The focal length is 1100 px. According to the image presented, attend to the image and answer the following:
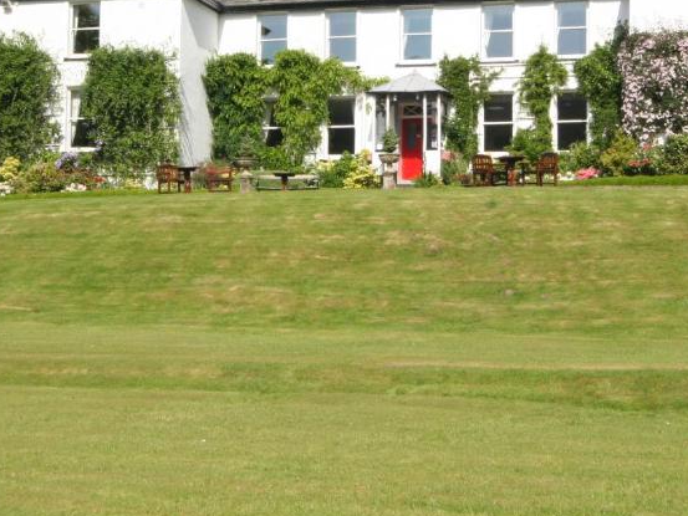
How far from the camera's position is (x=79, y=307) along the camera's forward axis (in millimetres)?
21928

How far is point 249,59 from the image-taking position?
128 feet

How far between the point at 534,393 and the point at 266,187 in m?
24.9

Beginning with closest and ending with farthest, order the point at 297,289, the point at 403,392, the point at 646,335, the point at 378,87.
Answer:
1. the point at 403,392
2. the point at 646,335
3. the point at 297,289
4. the point at 378,87

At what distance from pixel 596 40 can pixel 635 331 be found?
20423 mm

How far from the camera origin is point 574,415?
36.7ft

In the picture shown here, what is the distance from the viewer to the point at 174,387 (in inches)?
509

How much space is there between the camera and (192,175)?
3709cm

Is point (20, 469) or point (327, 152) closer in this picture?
point (20, 469)

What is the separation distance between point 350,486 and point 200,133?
3236 cm

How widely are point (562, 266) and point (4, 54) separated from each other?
949 inches

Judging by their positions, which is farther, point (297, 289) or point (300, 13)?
point (300, 13)

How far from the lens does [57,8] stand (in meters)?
38.6

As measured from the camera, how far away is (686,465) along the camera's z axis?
8.82 m

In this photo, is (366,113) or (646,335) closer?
(646,335)

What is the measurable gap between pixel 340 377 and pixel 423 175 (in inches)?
874

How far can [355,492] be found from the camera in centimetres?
788

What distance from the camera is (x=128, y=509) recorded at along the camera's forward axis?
7459 millimetres

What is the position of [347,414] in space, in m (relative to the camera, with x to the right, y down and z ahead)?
(0.04, 1.56, 11.09)

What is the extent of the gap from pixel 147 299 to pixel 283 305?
2928mm

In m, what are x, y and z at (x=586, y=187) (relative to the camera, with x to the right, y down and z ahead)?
(6.68, -1.95, 29.99)

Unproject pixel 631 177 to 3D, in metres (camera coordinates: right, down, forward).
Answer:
(8.34, -2.34, 31.54)

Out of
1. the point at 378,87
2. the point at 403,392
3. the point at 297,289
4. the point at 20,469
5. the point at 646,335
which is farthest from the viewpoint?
the point at 378,87
